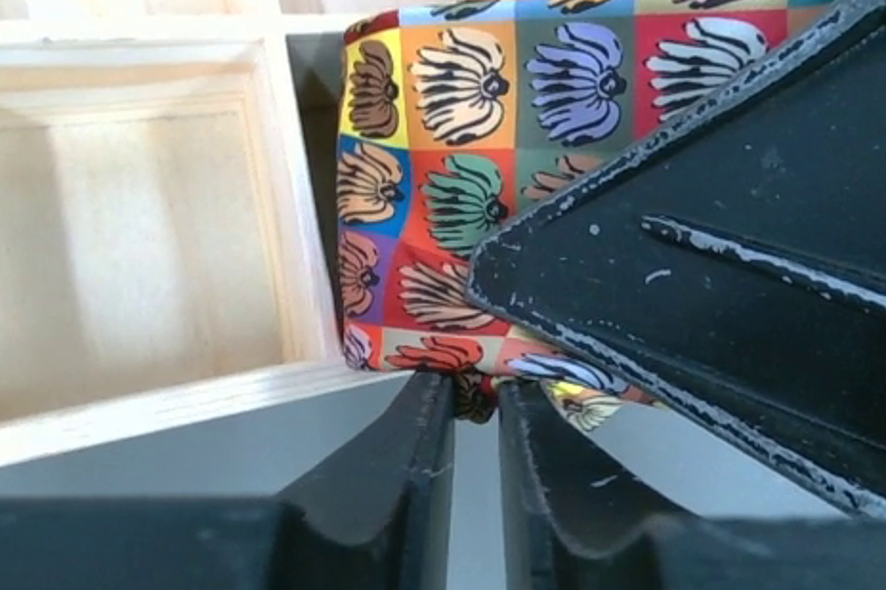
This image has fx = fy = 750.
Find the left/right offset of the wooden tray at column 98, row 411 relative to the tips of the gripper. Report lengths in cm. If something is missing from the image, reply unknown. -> left: 7.0cm
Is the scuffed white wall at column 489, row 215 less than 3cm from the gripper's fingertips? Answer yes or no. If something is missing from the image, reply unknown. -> unknown
